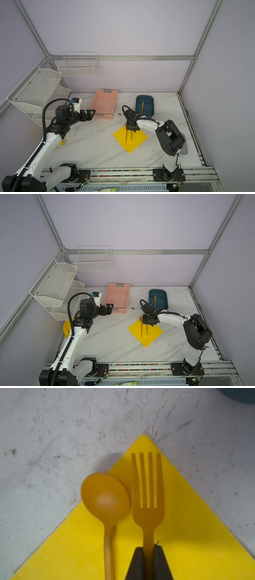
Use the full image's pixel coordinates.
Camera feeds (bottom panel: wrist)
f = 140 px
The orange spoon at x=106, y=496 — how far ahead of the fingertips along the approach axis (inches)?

1.0in along the approach axis.

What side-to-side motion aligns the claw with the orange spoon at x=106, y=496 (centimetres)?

3.0cm to the left.

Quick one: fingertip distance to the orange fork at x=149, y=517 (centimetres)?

2.6cm, roughly.

